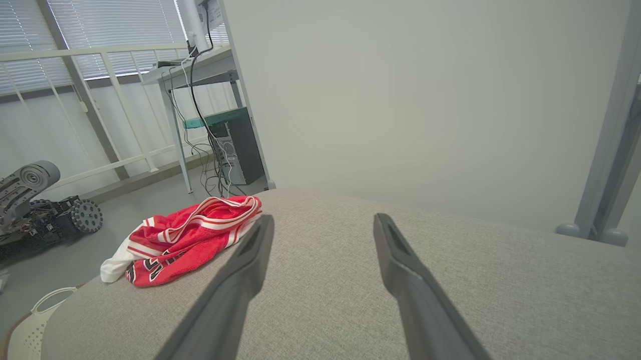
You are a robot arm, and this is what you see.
(1) How far does the camera sit from the point at (47, 248)? No need to be exact.
Solution: 134 centimeters
(2) Guess how far the point at (173, 223) is from the lens. No need to be exact.
Solution: 43 centimeters
(3) Which object lies further away from the lens, the point at (221, 295) or the point at (542, 323)?
Solution: The point at (542, 323)
(4) Report the depth value at the point at (345, 92). No need to be exact.
Solution: 68 centimeters
